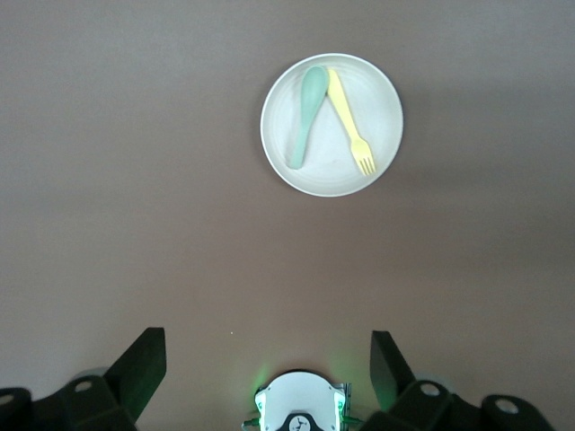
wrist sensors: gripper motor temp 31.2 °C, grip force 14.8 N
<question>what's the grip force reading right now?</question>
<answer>14.8 N</answer>
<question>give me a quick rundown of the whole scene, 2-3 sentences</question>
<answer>A pale plate sits on a plain grey-brown surface with a teal spoon and a yellow fork lying on it. Two black gripper fingers come in at the bottom left and right. Between them is a white device with glowing green lights, and the rest of the surface is mostly clear.</answer>
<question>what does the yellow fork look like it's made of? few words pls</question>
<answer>Plastic, by the look of it</answer>
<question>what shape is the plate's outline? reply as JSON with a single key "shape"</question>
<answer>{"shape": "circle"}</answer>
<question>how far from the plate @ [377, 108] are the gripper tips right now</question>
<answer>0.422 meters.</answer>
